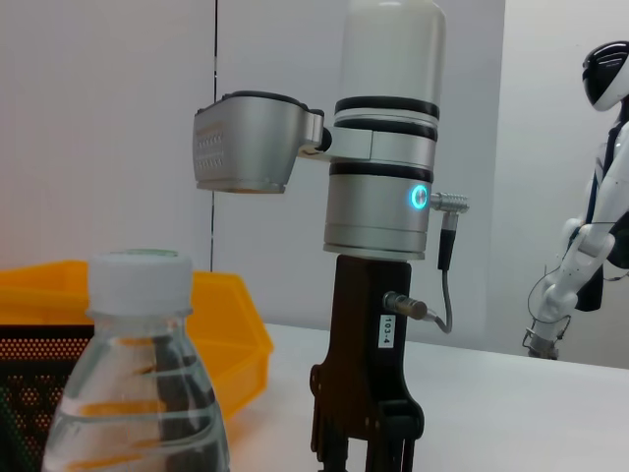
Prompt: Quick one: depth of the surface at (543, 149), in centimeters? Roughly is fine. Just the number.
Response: 225

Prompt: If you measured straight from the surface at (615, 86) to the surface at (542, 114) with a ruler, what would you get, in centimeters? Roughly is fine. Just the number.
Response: 46

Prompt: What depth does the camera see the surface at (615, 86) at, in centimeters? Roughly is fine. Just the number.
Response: 180

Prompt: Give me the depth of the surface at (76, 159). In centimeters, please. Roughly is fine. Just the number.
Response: 86

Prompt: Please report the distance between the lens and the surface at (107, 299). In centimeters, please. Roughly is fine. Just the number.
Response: 18

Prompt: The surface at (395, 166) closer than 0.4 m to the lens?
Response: Yes.

